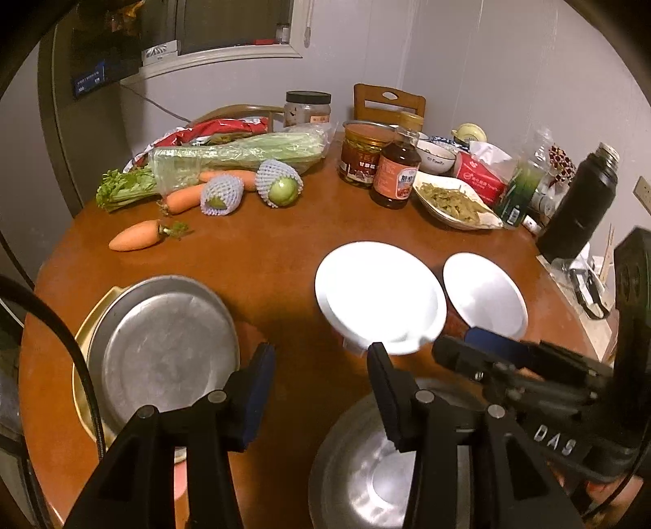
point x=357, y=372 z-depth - 8.0 inches
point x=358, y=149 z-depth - 14.1 inches
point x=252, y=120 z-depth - 16.2 inches
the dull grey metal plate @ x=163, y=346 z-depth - 6.5 inches
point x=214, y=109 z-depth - 37.0 inches
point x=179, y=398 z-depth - 5.7 inches
